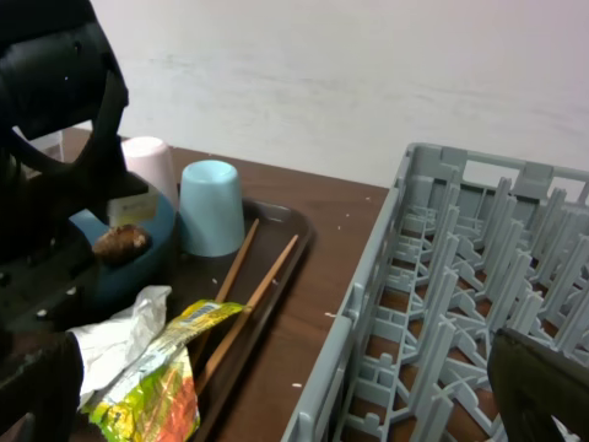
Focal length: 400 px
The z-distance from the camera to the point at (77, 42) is 19.5 cm.
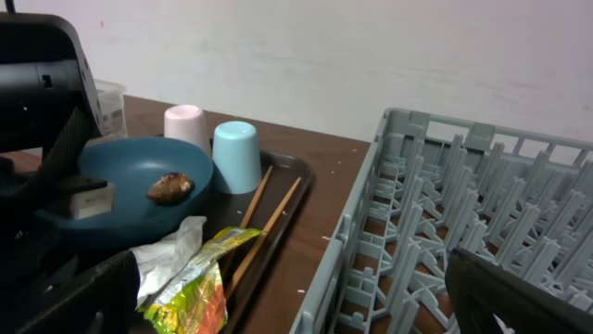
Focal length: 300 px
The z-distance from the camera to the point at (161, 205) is 37.8 cm.
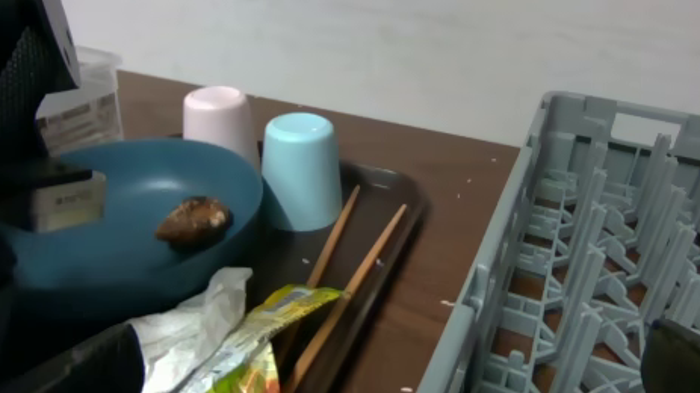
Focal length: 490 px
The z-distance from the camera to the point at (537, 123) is 40.4 cm.
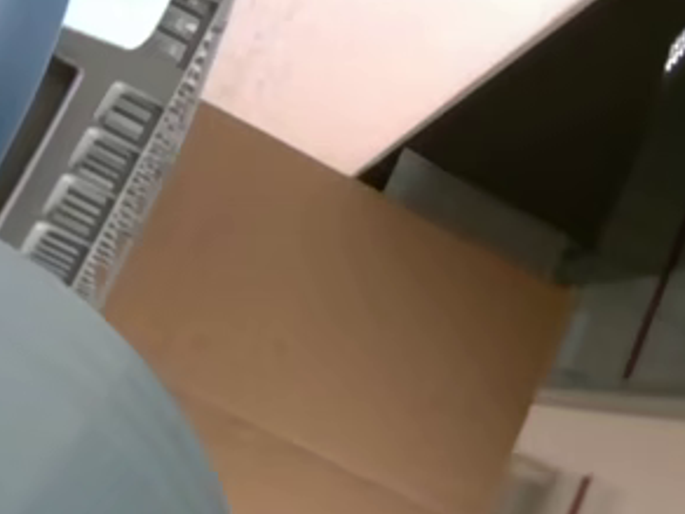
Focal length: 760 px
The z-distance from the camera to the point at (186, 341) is 111.7 cm.
